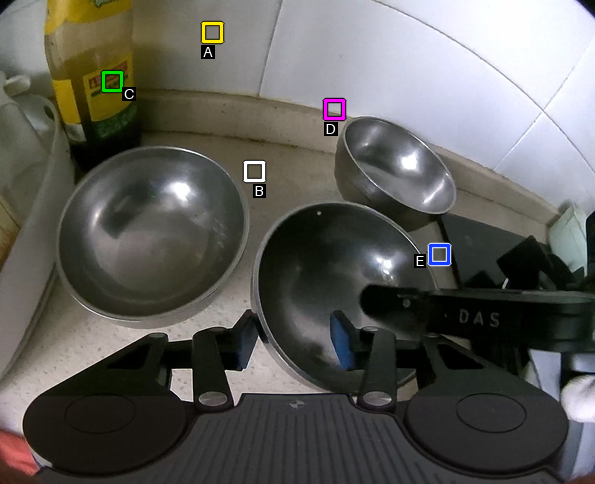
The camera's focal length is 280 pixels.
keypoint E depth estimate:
9.9 inches
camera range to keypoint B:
9.5 inches
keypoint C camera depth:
5.4 inches
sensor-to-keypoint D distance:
9.8 inches
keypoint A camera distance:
6.8 inches
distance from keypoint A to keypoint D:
5.5 inches
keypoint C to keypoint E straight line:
12.6 inches
